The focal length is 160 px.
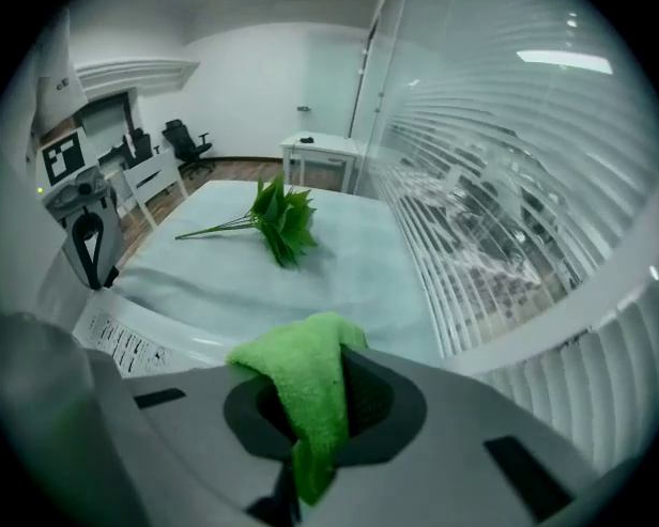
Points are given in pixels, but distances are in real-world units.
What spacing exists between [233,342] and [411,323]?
254mm

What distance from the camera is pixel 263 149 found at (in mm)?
2526

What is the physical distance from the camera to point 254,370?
0.063 metres

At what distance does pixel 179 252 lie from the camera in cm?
24.1

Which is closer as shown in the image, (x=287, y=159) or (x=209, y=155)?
(x=287, y=159)

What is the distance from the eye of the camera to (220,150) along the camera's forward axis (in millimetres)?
2518

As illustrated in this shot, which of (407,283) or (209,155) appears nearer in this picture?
(407,283)

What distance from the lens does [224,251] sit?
0.263 m

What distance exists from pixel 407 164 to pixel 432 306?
440 millimetres

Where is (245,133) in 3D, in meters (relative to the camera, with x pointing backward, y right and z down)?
(-2.300, -1.535, -2.398)

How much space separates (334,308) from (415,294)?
15.2cm

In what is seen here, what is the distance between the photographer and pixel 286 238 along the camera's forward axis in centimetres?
25.7

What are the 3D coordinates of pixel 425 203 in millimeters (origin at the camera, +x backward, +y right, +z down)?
(-334, 223, -140)

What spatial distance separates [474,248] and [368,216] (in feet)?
0.865

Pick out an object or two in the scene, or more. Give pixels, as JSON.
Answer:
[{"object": "cloth", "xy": [310, 392]}]

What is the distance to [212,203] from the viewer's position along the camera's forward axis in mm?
352

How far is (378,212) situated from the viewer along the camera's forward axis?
0.434 m
